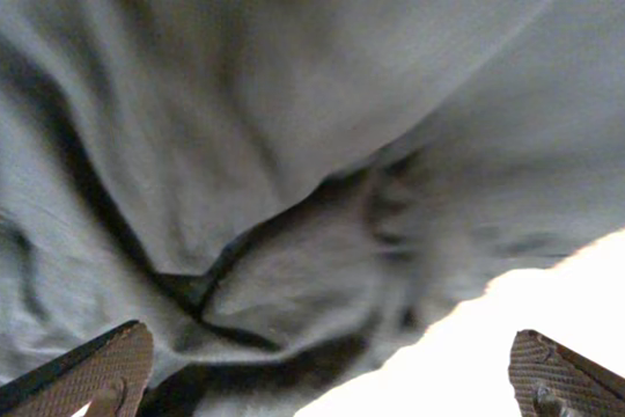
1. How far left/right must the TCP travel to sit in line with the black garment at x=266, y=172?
Around 0.021 m left.
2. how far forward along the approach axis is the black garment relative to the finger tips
Approximately 0.045 m.
